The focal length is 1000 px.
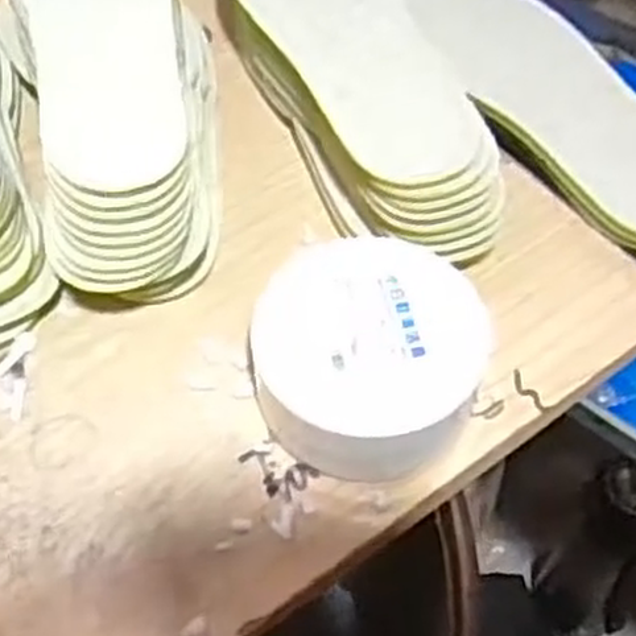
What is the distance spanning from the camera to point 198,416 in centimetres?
47.6

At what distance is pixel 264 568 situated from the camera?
43.3 cm

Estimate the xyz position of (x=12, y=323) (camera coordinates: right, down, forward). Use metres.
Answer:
(-0.154, 0.003, 0.497)

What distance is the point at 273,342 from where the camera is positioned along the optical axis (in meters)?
0.440

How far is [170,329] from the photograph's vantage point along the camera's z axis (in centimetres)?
50.0

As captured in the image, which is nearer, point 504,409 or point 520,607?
point 504,409

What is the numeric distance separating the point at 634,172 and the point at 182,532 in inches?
12.05

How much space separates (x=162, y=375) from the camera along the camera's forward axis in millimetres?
488

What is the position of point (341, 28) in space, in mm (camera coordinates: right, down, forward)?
(12, -155, 534)

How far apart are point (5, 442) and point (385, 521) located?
18.1cm

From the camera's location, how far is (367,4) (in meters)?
0.548

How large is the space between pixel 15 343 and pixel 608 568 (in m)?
0.667

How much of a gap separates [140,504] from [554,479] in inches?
29.68

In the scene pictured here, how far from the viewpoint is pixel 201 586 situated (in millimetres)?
427

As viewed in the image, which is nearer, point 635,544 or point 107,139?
point 107,139

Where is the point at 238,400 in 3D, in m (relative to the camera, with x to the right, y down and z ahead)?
(-0.038, 0.039, 0.478)

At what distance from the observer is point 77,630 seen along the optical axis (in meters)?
0.416

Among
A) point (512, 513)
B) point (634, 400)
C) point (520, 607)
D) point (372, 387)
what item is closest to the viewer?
point (372, 387)

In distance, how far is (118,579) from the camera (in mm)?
430

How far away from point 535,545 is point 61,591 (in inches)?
31.61

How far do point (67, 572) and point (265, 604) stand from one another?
8.7 centimetres

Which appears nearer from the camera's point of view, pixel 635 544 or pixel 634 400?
pixel 634 400

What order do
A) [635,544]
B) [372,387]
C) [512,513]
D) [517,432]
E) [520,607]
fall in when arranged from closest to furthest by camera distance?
[372,387], [517,432], [635,544], [520,607], [512,513]
